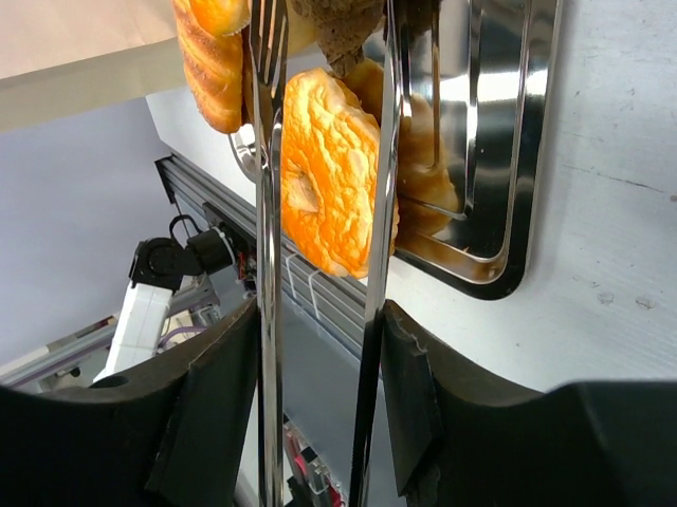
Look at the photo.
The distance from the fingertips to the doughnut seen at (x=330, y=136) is 12.9 centimeters.
